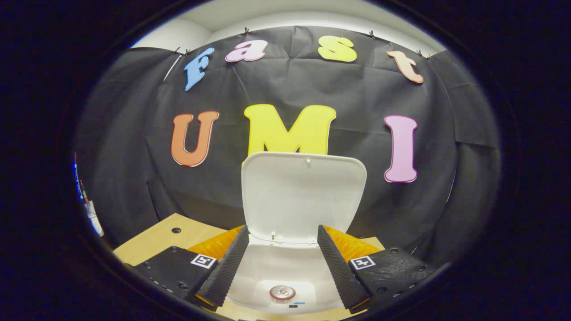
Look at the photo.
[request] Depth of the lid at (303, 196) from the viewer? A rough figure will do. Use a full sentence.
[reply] The lid at (303, 196) lies at roughly 0.21 m from the camera.
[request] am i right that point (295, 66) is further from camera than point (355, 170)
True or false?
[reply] true
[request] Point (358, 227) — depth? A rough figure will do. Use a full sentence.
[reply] The estimated depth of point (358, 227) from the camera is 0.51 m.
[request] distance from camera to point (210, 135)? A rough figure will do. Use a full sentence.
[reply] From where the picture was taken, point (210, 135) is about 0.55 m away.
